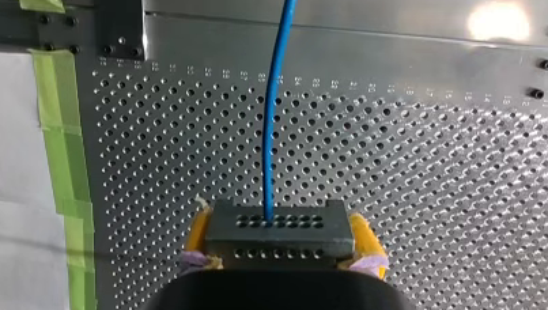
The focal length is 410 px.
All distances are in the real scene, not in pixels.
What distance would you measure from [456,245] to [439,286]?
0.06m

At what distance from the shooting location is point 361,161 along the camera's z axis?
1.563 feet

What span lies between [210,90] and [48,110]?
0.659ft

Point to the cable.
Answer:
(269, 114)

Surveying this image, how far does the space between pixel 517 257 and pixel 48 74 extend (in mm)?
597

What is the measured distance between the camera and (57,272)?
58.8 centimetres

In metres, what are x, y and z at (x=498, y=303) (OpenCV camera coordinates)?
(0.290, 0.192, 0.525)

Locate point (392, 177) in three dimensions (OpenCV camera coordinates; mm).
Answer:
(138, 26, 478)

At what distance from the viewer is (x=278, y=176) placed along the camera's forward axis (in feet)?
1.62

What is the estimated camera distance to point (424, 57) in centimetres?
42.4

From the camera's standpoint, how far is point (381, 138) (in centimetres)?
46.0

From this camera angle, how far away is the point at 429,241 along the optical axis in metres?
0.50

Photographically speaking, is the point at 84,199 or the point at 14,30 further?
the point at 84,199

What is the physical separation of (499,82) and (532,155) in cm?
9.4

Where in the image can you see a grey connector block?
(278,242)

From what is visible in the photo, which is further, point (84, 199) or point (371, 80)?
point (84, 199)

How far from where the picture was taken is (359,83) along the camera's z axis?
44.1cm

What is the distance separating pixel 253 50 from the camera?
0.44m

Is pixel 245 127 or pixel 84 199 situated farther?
pixel 84 199
